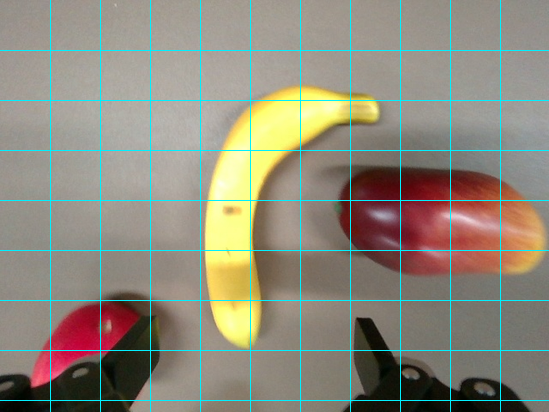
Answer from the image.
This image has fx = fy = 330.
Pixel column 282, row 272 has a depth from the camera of 24.8 cm.
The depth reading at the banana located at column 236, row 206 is 20.5 cm.
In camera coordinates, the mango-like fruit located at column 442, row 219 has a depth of 17.4 cm.
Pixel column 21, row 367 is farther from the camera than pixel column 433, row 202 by 11.1 cm.
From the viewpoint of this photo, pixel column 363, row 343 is 13.5 cm away.
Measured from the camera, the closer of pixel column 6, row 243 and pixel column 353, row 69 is pixel column 353, row 69.
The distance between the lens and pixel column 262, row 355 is 26.3 cm.
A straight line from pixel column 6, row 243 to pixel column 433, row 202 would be 31.5 cm long.
